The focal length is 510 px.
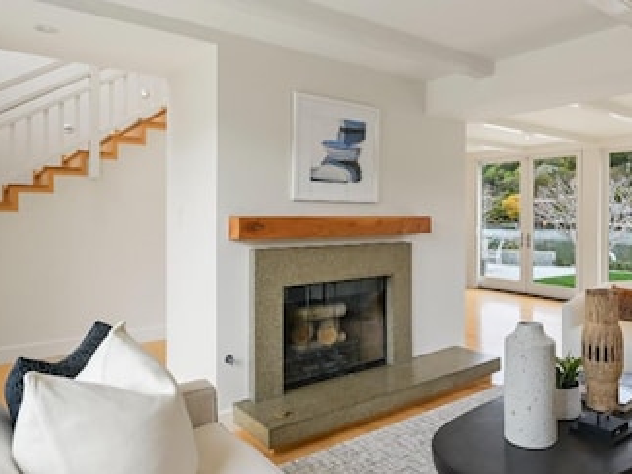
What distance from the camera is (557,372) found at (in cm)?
205

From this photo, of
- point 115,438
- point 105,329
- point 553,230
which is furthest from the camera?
point 553,230

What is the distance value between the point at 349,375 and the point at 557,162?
511 cm

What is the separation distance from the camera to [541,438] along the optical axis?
185cm

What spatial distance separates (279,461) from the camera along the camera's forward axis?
9.30ft

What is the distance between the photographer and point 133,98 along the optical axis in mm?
5662

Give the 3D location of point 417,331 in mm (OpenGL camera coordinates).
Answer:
(838, -751, -4061)

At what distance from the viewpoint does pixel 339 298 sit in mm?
3801

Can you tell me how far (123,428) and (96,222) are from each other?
4175 mm

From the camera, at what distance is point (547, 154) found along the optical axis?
276 inches

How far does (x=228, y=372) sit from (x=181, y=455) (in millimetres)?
1789

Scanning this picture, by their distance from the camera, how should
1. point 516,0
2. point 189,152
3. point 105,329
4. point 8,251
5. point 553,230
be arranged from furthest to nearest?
point 553,230 → point 8,251 → point 189,152 → point 516,0 → point 105,329

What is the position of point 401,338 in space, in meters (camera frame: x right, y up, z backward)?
(0.69, -0.78, -3.92)

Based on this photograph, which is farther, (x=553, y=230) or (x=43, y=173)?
(x=553, y=230)

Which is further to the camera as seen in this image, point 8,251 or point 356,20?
point 8,251

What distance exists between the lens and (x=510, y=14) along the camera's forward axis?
2.65 metres

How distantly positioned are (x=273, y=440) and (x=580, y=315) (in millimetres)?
2290

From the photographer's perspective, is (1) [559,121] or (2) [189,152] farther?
(1) [559,121]

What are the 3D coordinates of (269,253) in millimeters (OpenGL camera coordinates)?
(-254, -96, -3364)

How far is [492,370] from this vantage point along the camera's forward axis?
12.4 ft

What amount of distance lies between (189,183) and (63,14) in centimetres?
114

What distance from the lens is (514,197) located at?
302 inches

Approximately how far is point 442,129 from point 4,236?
12.3ft
